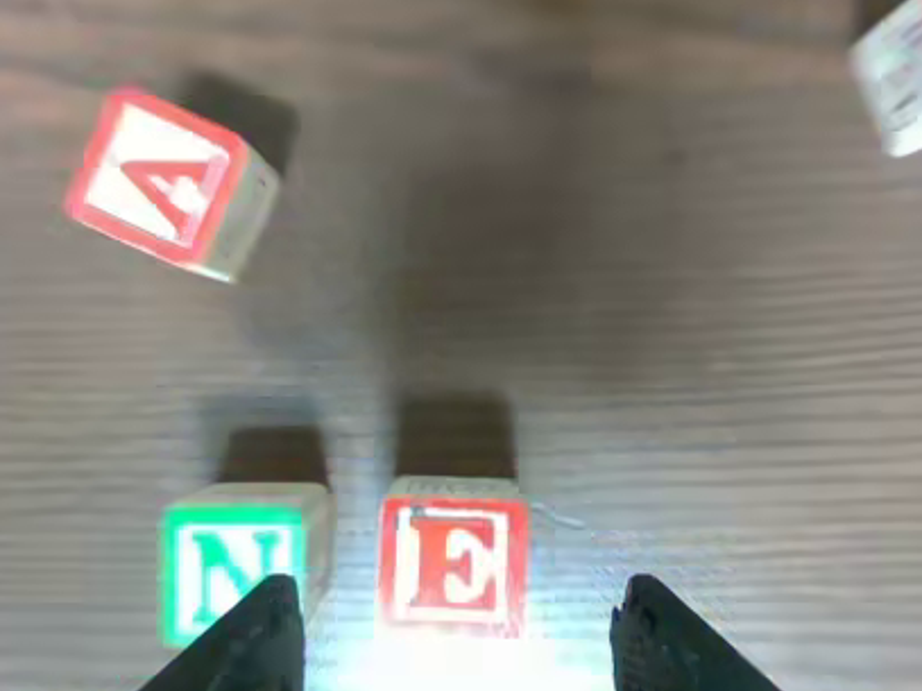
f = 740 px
How far should I advance the hand so its fingertips are level with the cube at 168,184? Answer in inches. Round it.
3 in.
How far to the side of the end effector does the cube at 168,184 lie? Answer in inches. Round it.
2 in to the left.
